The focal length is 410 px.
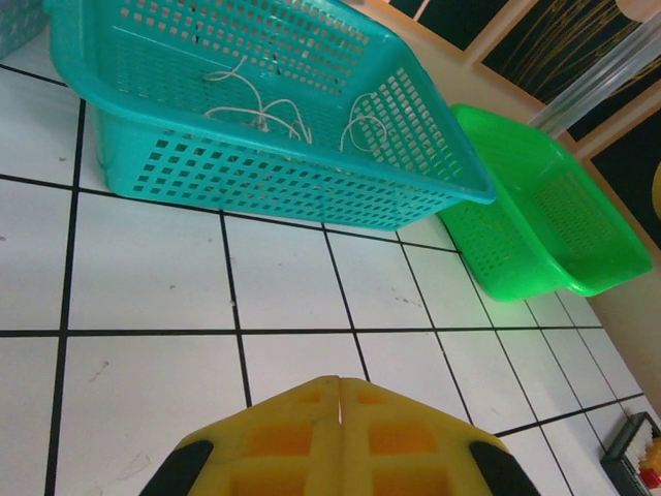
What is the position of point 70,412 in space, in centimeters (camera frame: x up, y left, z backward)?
(-7.9, 12.6, -19.7)

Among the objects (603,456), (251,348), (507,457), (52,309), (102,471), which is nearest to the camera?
(507,457)

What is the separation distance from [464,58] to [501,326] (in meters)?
0.413

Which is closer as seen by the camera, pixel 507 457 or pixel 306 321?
pixel 507 457

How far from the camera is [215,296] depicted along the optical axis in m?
0.277

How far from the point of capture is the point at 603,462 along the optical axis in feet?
1.359

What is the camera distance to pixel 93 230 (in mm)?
255

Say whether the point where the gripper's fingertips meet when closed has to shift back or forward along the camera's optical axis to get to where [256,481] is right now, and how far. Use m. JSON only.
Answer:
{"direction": "back", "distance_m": 0.035}

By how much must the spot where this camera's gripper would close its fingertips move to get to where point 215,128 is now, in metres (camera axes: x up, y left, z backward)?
(0.096, 0.059, -0.114)

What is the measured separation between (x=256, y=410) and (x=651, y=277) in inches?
29.86

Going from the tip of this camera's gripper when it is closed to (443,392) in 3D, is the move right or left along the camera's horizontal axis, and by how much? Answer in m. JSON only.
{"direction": "right", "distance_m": 0.097}

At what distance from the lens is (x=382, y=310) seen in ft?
1.189

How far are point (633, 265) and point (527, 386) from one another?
301 millimetres

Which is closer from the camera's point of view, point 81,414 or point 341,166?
point 81,414

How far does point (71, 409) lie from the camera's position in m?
0.198

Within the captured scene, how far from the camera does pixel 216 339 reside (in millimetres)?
260

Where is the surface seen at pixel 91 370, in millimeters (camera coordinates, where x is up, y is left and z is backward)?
(-63, 124, -212)

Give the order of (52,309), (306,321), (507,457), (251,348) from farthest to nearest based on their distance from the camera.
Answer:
1. (306,321)
2. (251,348)
3. (52,309)
4. (507,457)

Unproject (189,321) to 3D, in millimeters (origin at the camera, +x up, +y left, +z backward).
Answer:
(-45, 88, -257)

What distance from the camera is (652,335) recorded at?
0.619 meters

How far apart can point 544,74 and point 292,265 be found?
2.038 ft

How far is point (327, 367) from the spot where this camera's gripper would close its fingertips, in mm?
209

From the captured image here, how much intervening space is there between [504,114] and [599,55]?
0.168m

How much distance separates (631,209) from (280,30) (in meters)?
0.621

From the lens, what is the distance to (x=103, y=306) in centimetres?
23.3

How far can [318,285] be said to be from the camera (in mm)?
336

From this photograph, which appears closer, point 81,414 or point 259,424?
point 259,424
